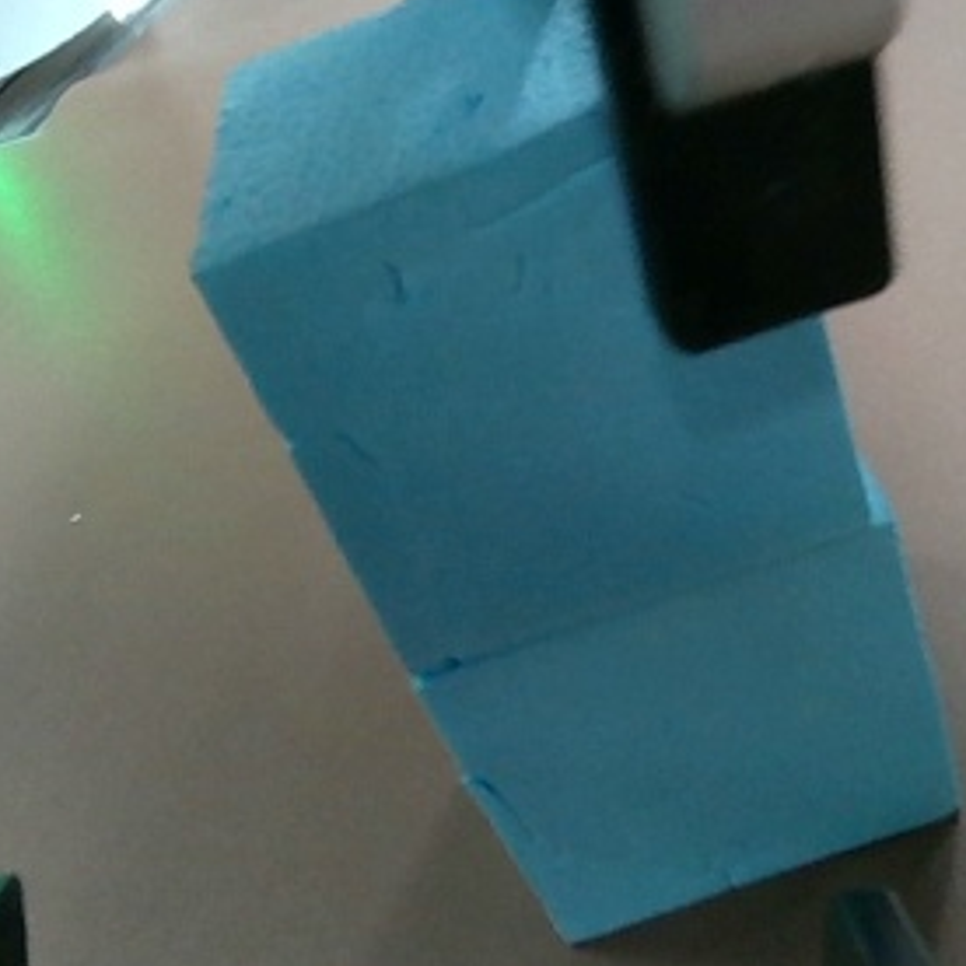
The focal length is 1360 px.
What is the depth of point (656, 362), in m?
0.14
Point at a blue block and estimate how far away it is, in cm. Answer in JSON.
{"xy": [421, 274], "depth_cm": 13.4}
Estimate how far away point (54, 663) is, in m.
0.30
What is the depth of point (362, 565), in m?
0.16
